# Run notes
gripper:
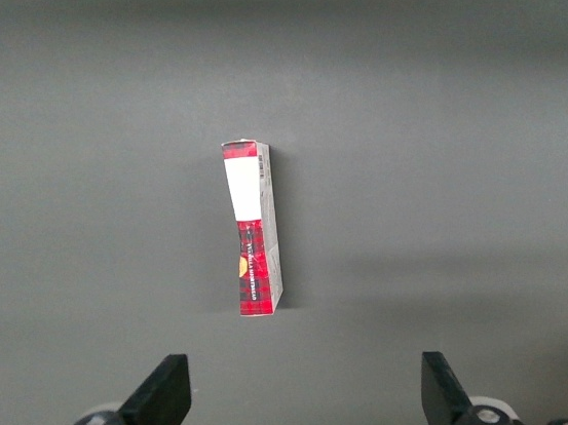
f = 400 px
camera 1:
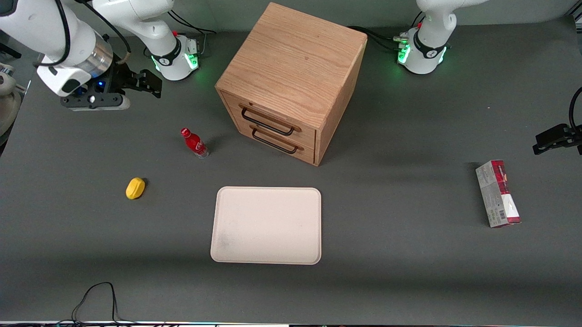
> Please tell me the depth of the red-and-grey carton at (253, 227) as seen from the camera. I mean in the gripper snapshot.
474 mm.
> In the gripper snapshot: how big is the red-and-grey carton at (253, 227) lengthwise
215 mm.
